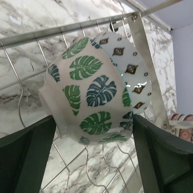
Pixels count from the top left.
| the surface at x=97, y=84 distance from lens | 11.7 cm |
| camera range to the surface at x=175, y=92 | 61.7 cm |
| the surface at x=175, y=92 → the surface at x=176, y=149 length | 61.6 cm |
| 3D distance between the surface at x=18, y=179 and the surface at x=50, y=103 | 6.3 cm |
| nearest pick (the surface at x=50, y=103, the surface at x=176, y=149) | the surface at x=176, y=149 |
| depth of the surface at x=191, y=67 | 62.3 cm |
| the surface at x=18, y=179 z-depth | 8.0 cm |
